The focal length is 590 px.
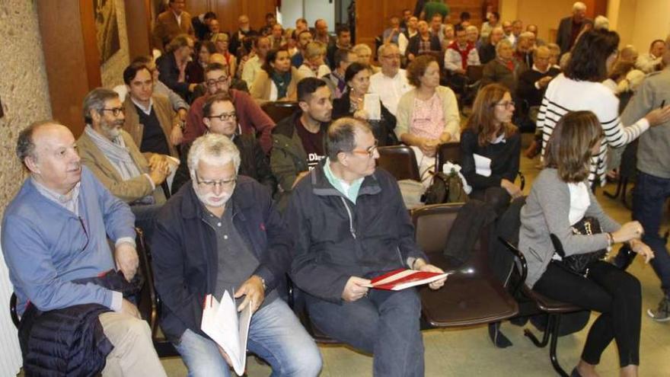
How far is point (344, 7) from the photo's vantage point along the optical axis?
18.1m

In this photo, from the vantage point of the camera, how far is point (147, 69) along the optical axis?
4449mm

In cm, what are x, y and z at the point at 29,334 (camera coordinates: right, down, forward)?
(-123, 59, 238)

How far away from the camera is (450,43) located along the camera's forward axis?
1035cm

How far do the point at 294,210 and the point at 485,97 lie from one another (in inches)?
72.0

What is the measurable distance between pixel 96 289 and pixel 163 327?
0.32 m

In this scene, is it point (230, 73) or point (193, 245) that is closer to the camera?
point (193, 245)

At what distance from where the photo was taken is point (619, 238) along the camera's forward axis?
291 cm

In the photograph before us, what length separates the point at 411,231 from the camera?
2896 mm

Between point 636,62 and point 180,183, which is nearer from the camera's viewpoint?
point 180,183

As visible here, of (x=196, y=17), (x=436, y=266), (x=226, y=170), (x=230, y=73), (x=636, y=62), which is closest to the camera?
(x=226, y=170)

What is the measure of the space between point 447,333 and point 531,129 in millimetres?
4439

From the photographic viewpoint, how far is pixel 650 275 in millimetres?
4129

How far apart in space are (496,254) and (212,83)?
8.66 feet

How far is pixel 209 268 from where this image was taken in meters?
2.57

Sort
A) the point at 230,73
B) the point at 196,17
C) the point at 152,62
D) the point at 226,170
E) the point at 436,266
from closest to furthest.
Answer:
the point at 226,170
the point at 436,266
the point at 152,62
the point at 230,73
the point at 196,17

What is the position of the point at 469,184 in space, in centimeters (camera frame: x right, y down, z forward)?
(92, -3, 405)

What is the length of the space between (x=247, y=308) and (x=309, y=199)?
0.61m

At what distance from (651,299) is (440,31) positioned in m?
8.82

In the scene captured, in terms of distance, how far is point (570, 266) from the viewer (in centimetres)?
299

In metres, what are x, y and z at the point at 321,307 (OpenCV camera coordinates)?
(-0.06, 0.55, 2.74)

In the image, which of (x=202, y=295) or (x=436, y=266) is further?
(x=436, y=266)

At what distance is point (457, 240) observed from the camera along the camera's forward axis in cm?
303
